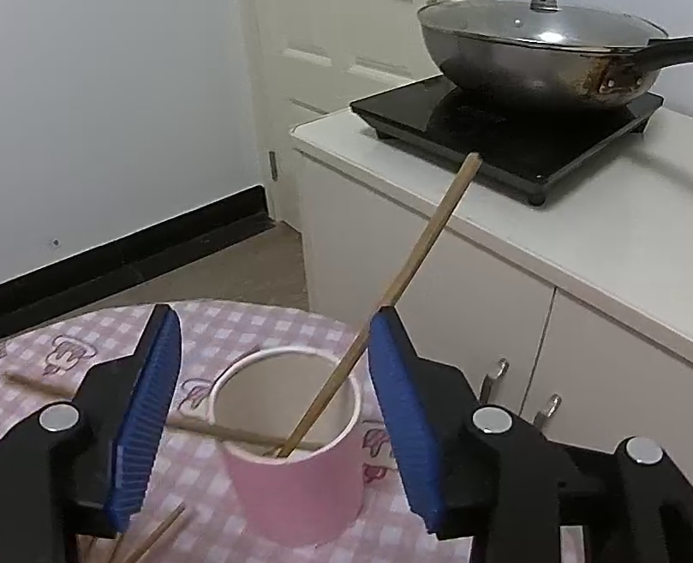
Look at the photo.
Which is the more distant of the pink cup at (300, 461) and the spot at pixel (505, 223)?
[1] the spot at pixel (505, 223)
[2] the pink cup at (300, 461)
-> [1] the spot at pixel (505, 223)
What's the z-distance of the spot at pixel (240, 41) from the camera?
[1] 293.4 centimetres
[2] 160.7 centimetres
-> [2] 160.7 centimetres
Which one is more distant from the lens: the spot at pixel (135, 53) or the spot at pixel (140, 270)?
[1] the spot at pixel (135, 53)
[2] the spot at pixel (140, 270)
-> [2] the spot at pixel (140, 270)
